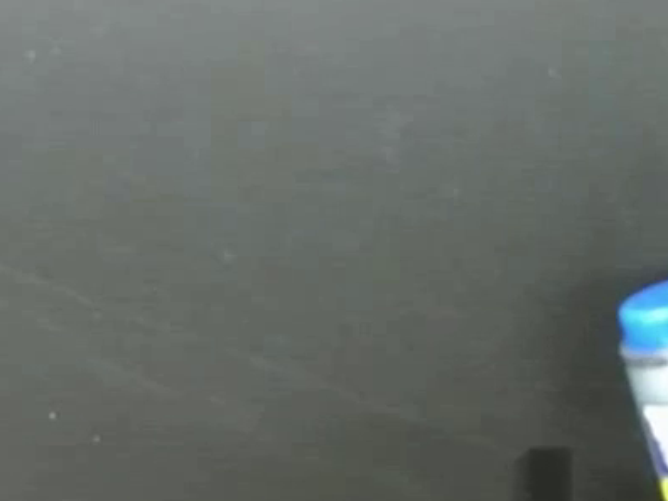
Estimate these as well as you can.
Does point [451, 250] sit beyond the 9.6 centimetres mark from the camera?
Answer:
yes
What is the distance between point [402, 280] and point [559, 323], measured point to point (centimeters)? Tell me briefly.
Answer:
Somewhere around 2.3 centimetres.
From this vantage point, how far off is point [484, 336] (centimeters)? Tell me briefly.
Answer:
Somewhere near 17.5 centimetres.
Please determine how far apart point [341, 301] and point [117, 289] are. Give it in centimeters. Tell me briefly.
Answer:
Roughly 3.3 centimetres.
In this picture, how far from the camera is point [559, 323] (centimeters)? Answer in a sentence.
Answer:
Point [559, 323] sits about 17.2 centimetres away.
Find the distance between point [402, 280] and the camera. Give it in centimeters. Answer in a sentence.
Answer:
That's 17.7 centimetres.
How far is point [117, 289] from where the picture was taken (centimeters)? Tell me briefly.
Answer:
Estimated at 18.9 centimetres.
